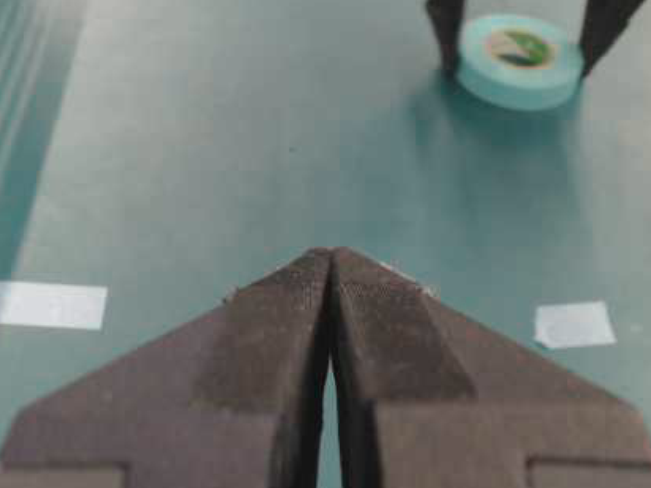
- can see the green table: Yep
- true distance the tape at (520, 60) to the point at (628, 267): 10.1 cm
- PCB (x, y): No PCB in view
